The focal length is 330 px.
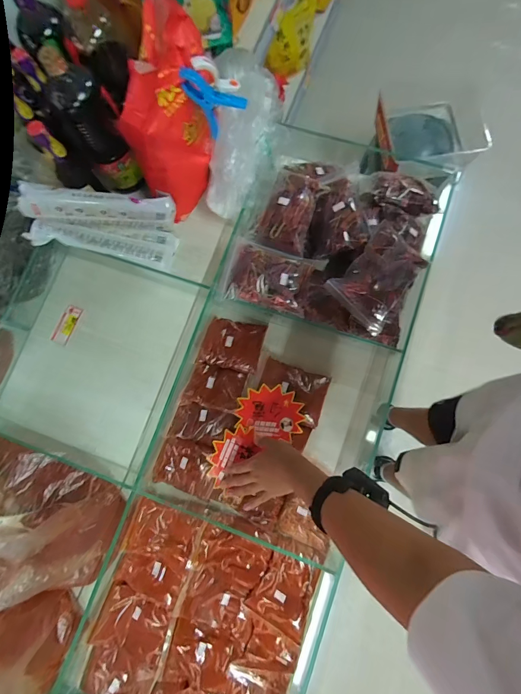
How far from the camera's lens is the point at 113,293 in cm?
79.6

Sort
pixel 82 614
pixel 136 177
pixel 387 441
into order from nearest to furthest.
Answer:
1. pixel 82 614
2. pixel 136 177
3. pixel 387 441

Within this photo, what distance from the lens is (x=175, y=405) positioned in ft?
2.275

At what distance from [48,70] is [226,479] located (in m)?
0.785

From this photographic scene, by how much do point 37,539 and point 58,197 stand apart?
2.010ft

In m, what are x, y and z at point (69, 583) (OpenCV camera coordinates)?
(-0.355, 0.439, 0.620)

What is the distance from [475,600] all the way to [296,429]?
1.438 feet

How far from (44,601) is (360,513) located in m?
0.613

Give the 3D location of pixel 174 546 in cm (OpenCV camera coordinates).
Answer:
(-16.8, 38.9, 65.2)

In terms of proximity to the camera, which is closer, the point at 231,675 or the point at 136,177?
the point at 231,675

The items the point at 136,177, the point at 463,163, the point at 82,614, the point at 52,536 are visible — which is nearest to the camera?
the point at 52,536

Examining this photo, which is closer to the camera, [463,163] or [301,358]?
[301,358]

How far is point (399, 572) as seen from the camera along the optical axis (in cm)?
31.3

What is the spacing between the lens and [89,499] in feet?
2.119

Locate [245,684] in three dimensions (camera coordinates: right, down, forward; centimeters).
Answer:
(-2.8, 61.9, 61.2)

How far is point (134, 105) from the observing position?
20.64 inches

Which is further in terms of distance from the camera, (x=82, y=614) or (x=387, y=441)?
(x=387, y=441)

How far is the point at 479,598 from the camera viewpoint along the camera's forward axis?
23.3cm

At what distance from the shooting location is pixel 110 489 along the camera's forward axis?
66.7cm

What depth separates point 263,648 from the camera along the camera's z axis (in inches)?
24.11

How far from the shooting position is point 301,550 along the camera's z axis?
25.14 inches

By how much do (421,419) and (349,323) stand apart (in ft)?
1.945

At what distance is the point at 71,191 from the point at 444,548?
31.35 inches
